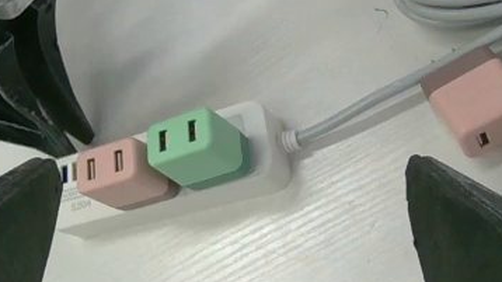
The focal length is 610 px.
Input: If the small dusty-pink plastic plug located at x=484, y=105 is towed to the left on screen, is it being pulled toward the green plug located at x=199, y=148?
Output: Yes
Input: If the green plug located at x=199, y=148 were nudged slightly to the right from the camera's view, would the green plug located at x=199, y=148 and the small dusty-pink plastic plug located at x=484, y=105 end up further apart or closer together?
Output: Closer together
